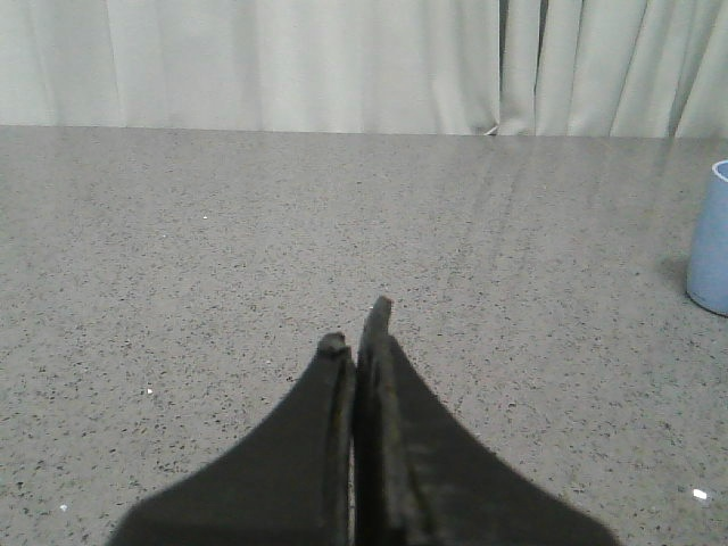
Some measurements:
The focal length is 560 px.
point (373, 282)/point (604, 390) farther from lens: point (373, 282)
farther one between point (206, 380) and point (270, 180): point (270, 180)
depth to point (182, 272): 454 millimetres
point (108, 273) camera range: 449 millimetres
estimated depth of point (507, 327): 410 millimetres
